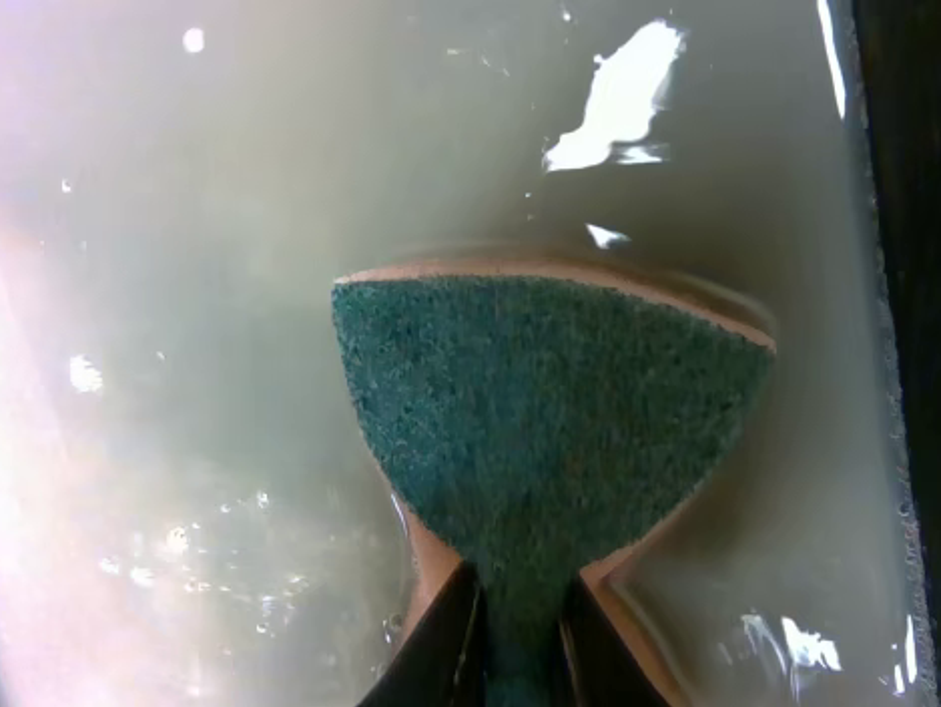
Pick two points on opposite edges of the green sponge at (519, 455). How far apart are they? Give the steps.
Real span ≈ 5.0 cm
Opposite edges: (337, 333), (640, 537)
Span in the image = √((640 − 337)² + (537 − 333)²) = 365 px
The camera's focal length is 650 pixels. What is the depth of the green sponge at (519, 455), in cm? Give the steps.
Distance from the camera = focal length × real span ÷ span in the image = 650 × 5.0 ÷ 365 = 8.9 cm
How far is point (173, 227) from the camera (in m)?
0.10
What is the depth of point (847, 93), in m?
0.09
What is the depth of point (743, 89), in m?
0.09
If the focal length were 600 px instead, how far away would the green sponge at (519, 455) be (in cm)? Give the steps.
Distance from the camera = focal length × real span ÷ span in the image = 600 × 5.0 ÷ 365 = 8.2 cm
